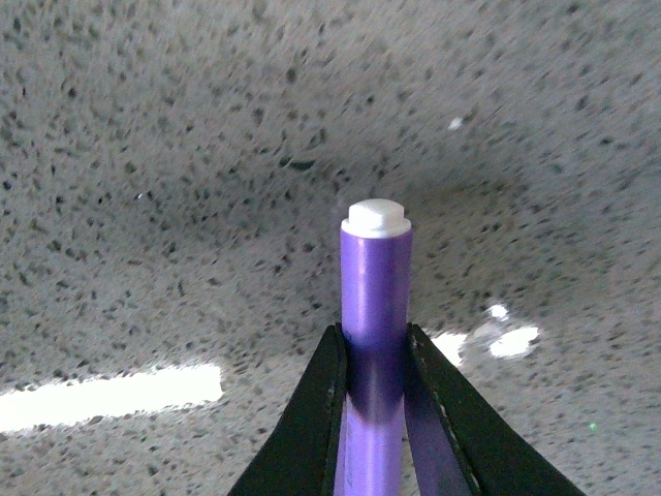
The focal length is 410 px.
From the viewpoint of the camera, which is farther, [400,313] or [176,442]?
[176,442]

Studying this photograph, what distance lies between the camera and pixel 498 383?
0.118 meters

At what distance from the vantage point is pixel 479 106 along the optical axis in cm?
9.6

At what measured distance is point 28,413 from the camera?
0.341 feet

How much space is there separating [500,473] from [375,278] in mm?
40

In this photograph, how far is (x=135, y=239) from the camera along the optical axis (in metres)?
0.095

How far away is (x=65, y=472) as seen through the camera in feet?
0.359

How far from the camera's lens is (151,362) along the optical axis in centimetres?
10.4

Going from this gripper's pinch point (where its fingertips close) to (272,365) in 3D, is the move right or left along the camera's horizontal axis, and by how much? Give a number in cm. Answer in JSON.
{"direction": "left", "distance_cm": 2.4}

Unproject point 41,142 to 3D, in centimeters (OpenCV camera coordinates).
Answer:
(-6.2, -2.4, 8.8)

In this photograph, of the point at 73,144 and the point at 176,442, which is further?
the point at 176,442

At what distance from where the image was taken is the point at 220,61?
87mm

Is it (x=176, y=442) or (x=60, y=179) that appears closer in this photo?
(x=60, y=179)

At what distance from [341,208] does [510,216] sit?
0.044 meters

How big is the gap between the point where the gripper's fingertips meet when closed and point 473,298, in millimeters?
32

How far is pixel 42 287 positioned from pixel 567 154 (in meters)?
0.131

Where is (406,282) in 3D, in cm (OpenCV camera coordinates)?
(1.6, 0.6, 8.8)

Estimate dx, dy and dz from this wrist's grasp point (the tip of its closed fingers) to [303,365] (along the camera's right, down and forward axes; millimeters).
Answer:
(-16, 8, 7)

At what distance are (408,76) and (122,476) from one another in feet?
0.416

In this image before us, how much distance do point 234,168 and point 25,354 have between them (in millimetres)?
69

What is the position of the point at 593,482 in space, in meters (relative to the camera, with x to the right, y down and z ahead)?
(0.086, 0.074, 0.133)

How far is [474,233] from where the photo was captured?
0.104m

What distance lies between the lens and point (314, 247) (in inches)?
3.96

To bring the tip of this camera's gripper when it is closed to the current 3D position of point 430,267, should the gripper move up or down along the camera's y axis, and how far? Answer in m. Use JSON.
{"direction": "up", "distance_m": 0.018}

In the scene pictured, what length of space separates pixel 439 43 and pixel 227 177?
5.6 centimetres
